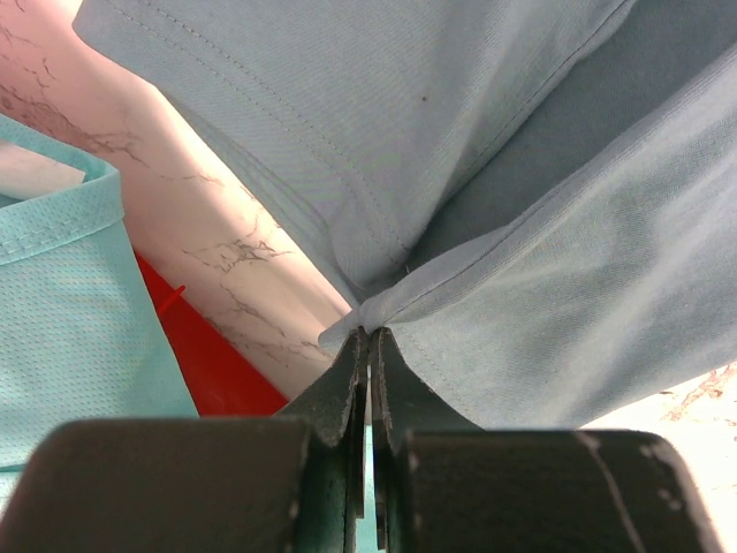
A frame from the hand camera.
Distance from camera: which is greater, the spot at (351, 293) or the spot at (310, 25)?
the spot at (351, 293)

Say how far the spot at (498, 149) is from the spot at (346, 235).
approx. 2.4 in

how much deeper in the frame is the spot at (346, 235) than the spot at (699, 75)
approx. 1.8 in

